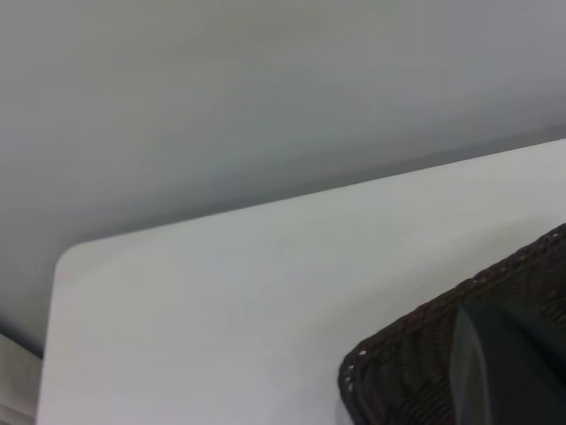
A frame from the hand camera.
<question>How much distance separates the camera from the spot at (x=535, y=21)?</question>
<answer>567 mm</answer>
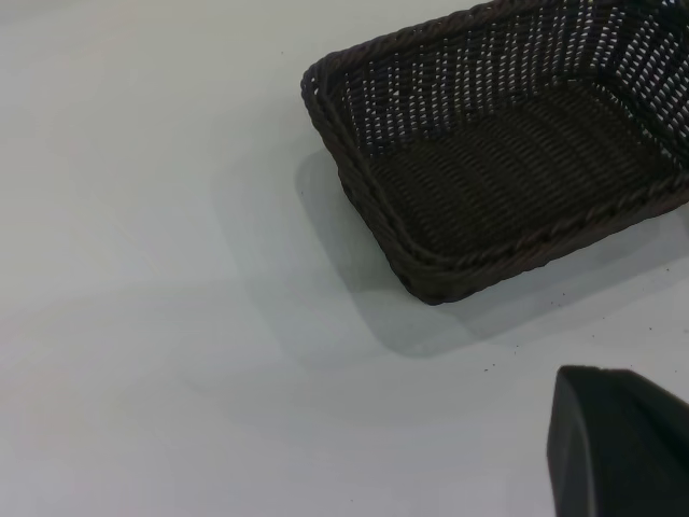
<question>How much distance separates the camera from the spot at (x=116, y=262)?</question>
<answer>484 mm</answer>
